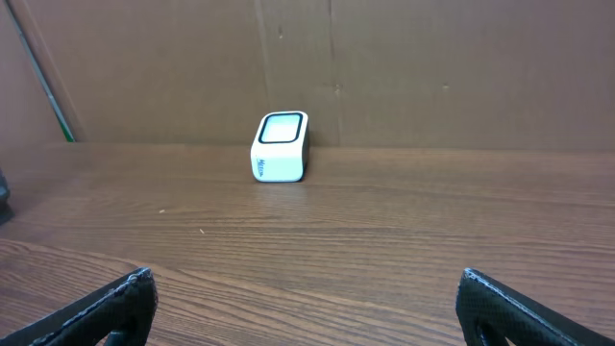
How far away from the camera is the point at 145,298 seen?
0.295 ft

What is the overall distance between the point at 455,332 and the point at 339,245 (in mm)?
150

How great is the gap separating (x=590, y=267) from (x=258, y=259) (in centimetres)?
34.2

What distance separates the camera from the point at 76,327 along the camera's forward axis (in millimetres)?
64

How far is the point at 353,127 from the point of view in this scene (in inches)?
24.38

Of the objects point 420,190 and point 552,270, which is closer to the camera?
point 552,270

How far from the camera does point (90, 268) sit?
1.277 ft

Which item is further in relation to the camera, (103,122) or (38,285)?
(103,122)

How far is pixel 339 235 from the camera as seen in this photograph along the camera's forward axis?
0.392 metres

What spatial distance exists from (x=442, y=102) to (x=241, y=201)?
38.4 centimetres

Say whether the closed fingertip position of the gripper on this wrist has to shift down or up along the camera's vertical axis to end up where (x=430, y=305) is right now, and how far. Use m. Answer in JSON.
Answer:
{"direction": "down", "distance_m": 0.090}

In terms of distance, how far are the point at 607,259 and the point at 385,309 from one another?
0.232 meters

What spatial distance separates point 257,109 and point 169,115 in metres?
0.247

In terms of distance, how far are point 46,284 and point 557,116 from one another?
30.05 inches

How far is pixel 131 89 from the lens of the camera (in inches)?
30.36

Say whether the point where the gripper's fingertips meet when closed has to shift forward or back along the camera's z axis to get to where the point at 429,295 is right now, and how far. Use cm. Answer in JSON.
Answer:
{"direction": "forward", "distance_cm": 20.3}

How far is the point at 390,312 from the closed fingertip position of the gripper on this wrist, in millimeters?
228

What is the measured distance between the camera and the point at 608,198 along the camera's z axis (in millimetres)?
393

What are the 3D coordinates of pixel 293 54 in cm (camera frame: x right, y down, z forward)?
(-2.1, -22.4, 59.4)

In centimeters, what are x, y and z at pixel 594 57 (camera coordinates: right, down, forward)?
(42.1, -16.6, 44.9)

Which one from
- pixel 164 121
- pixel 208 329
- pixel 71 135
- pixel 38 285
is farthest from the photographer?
pixel 71 135

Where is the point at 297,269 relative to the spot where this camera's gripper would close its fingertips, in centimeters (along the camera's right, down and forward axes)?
(-0.8, 7.5, 25.3)

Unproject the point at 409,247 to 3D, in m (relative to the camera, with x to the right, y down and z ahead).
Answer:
(0.121, 0.088, 0.358)

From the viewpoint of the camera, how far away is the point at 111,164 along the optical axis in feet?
2.311

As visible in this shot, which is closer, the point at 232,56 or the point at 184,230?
the point at 184,230

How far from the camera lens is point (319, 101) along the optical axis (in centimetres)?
61.9

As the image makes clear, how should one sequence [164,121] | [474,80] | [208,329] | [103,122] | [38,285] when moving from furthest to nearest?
[103,122], [164,121], [474,80], [38,285], [208,329]
